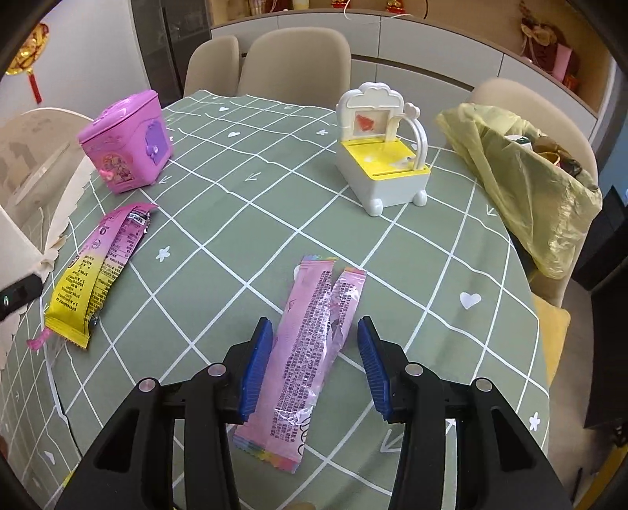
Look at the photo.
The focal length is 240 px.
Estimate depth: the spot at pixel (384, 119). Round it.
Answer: Close to 17 centimetres.
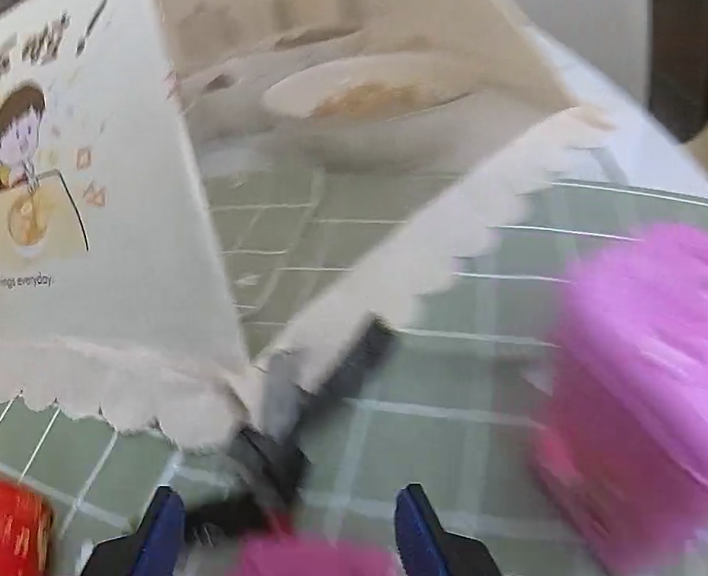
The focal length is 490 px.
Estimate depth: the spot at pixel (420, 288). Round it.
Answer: Close to 26 centimetres.
